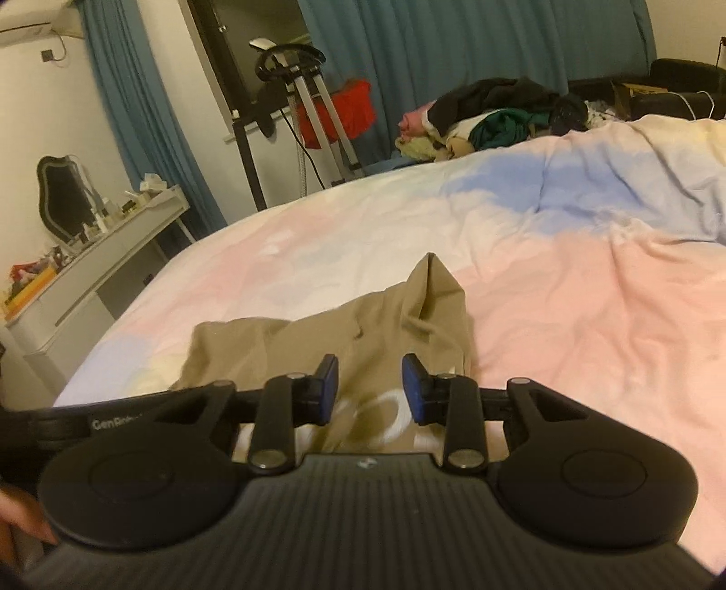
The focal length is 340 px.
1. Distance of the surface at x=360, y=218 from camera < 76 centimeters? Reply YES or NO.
YES
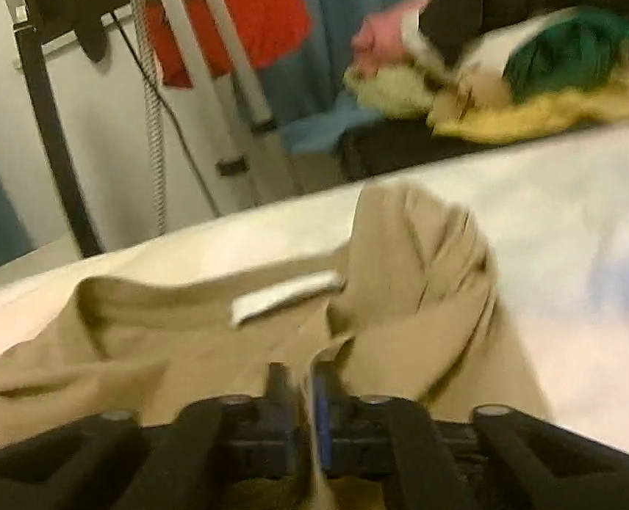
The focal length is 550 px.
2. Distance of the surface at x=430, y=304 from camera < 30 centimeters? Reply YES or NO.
YES
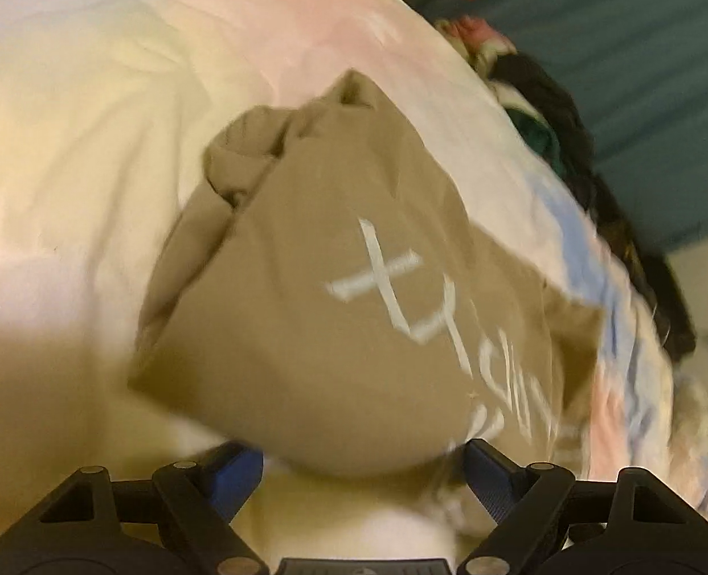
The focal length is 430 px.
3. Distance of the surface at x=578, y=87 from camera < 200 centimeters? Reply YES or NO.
YES
